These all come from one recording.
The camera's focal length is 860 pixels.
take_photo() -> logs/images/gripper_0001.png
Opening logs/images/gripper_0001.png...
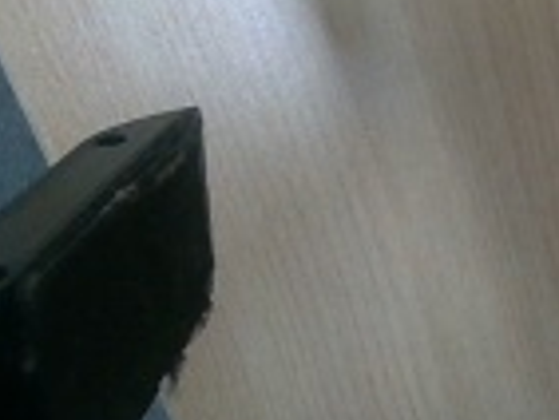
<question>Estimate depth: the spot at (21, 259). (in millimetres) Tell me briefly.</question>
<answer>Around 74 mm.</answer>
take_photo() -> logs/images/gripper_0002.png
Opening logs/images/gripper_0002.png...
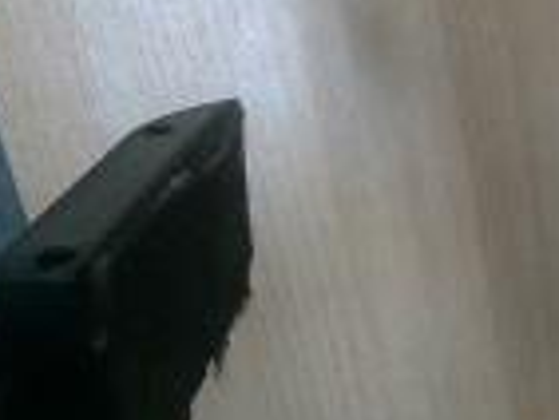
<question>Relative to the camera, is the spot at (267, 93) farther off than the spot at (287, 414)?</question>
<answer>No</answer>
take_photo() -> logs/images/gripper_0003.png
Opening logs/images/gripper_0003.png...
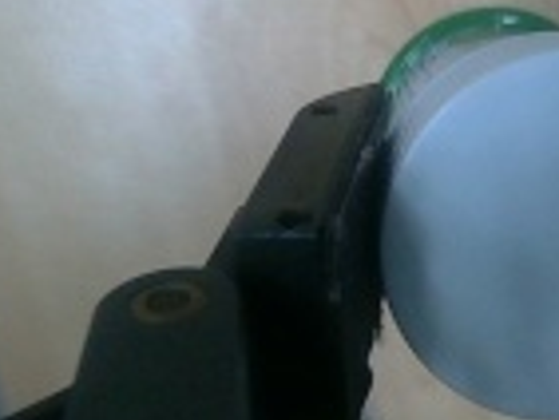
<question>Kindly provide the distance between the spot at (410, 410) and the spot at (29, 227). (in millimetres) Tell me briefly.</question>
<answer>Straight line: 118 mm.</answer>
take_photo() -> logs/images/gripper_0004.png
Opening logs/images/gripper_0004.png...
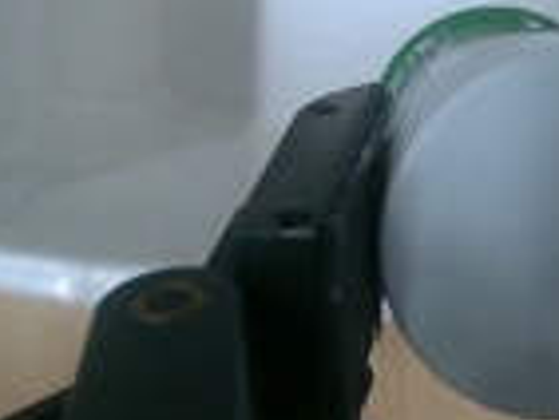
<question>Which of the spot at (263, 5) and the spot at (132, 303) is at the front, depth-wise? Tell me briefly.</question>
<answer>The spot at (132, 303) is nearer the lens.</answer>
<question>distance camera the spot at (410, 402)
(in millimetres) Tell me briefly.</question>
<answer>The spot at (410, 402) sits about 300 mm away.</answer>
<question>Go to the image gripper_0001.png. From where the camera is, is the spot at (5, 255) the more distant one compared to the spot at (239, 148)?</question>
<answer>No</answer>
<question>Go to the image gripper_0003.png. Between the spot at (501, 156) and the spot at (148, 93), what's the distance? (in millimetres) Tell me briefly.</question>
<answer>They're about 164 mm apart.</answer>
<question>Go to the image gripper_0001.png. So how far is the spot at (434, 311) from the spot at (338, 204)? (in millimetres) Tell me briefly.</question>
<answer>That's roughly 27 mm.</answer>
